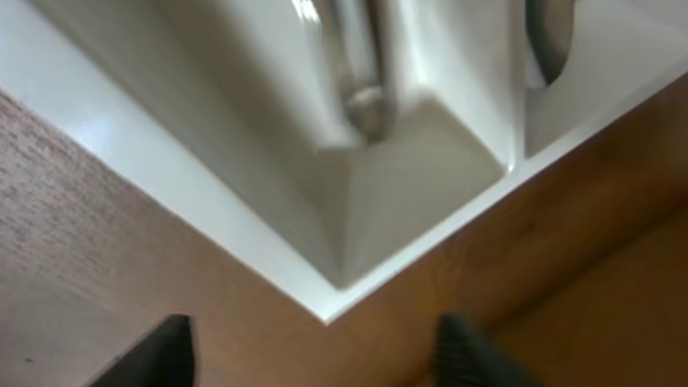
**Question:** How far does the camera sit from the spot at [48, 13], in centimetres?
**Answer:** 8.2 cm

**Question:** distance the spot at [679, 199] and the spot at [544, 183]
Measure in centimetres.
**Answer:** 43.8 cm

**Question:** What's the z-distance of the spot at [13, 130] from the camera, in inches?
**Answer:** 6.0 in

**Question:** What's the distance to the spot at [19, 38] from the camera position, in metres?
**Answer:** 0.081 m

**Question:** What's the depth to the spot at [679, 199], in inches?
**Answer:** 28.9 in

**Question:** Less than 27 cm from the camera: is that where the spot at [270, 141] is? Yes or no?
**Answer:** Yes

